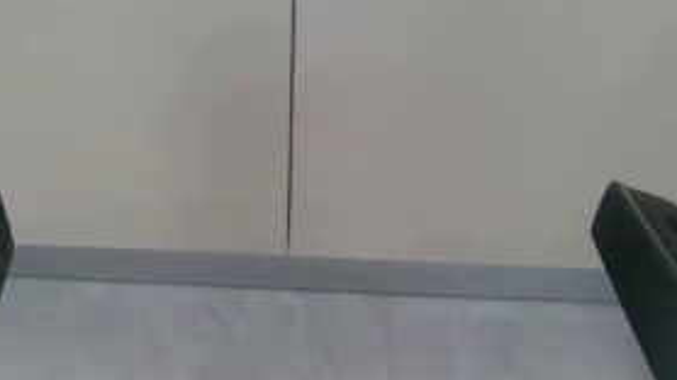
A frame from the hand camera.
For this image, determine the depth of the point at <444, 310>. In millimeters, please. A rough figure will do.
1016 mm.

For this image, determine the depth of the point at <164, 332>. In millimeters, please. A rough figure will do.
949 mm.

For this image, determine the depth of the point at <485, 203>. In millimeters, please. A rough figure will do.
869 mm.

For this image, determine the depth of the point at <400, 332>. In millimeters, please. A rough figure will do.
986 mm.

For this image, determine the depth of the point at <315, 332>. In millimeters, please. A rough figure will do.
972 mm.

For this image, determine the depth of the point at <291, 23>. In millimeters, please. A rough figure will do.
716 mm.

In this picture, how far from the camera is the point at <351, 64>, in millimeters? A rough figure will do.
745 mm.

